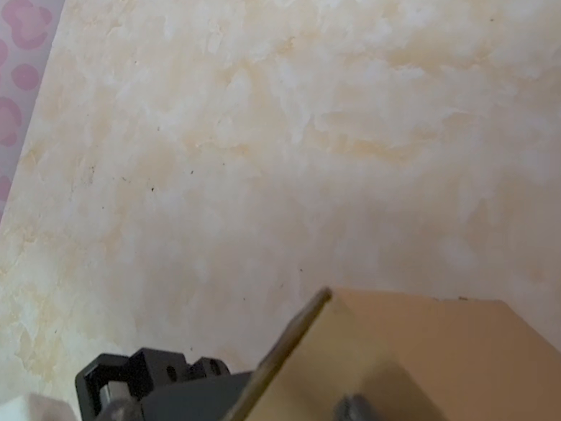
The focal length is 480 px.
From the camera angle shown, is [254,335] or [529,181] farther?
[254,335]

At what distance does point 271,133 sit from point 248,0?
10.6cm

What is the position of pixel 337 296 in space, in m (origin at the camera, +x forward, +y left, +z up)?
(0.112, -0.012, -0.017)

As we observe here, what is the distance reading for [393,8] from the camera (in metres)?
0.28

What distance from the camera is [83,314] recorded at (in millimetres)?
427

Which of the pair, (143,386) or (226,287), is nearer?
(143,386)

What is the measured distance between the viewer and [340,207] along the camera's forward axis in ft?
0.94

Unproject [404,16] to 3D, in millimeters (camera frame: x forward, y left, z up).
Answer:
(275, -70, 105)

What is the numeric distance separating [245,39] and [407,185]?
0.16m

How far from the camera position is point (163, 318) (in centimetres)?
36.4

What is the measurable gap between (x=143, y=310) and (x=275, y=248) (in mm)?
134

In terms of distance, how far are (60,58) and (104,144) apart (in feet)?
0.51

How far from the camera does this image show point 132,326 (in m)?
0.38

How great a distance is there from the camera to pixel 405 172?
26.6 cm

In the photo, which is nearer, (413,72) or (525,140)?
(525,140)

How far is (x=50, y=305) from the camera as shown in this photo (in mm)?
462

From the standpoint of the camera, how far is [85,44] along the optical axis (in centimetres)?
49.2
